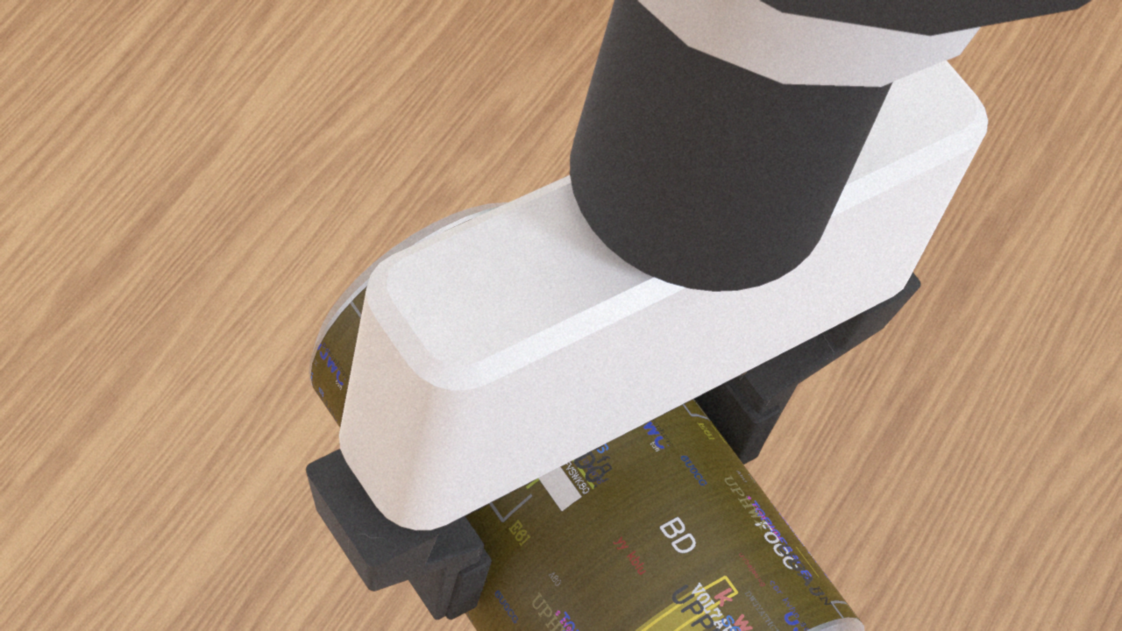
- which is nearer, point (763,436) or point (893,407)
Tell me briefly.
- I'd say point (763,436).
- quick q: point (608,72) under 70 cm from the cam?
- Yes
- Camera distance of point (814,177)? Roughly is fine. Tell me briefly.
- Looks like 38 cm.
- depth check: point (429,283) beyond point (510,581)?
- No
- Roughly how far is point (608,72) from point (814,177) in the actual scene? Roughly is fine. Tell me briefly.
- About 4 cm, straight-line.
